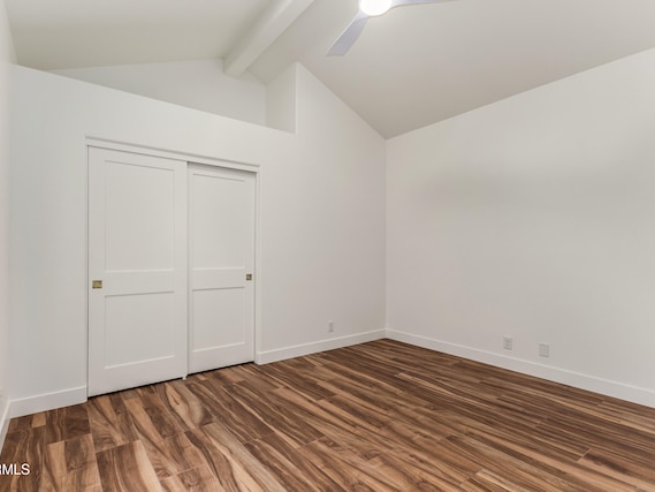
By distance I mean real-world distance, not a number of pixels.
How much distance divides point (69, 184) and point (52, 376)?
1.43 m

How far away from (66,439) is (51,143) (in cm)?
205

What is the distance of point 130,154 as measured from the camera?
9.97 feet

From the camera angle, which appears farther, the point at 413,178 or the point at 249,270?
the point at 413,178

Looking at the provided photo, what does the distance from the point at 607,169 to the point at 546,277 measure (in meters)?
1.04

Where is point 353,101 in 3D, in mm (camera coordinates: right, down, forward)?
(323, -1785, 4553)

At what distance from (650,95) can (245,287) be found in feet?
12.6

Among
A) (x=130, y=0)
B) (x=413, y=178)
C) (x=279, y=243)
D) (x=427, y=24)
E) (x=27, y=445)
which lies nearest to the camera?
(x=27, y=445)

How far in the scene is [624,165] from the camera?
3063 millimetres

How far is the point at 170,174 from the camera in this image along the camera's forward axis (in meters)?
3.26

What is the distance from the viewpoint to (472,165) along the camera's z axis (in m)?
4.09

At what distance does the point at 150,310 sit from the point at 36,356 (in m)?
0.83

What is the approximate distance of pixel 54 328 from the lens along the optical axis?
8.67 ft

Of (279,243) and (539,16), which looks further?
(279,243)

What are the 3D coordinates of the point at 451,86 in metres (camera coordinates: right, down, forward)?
(1.29, -1.65, 3.85)

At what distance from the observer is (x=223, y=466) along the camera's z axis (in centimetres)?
200

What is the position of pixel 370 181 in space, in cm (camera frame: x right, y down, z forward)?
(56, -85, 486)

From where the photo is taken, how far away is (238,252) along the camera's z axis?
377 centimetres

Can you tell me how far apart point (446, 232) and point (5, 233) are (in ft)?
13.2

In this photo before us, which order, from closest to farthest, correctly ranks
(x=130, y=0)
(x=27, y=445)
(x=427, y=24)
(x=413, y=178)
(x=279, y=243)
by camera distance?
1. (x=27, y=445)
2. (x=130, y=0)
3. (x=427, y=24)
4. (x=279, y=243)
5. (x=413, y=178)

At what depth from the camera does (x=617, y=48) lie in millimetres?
2990

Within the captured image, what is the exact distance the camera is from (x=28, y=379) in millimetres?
2540
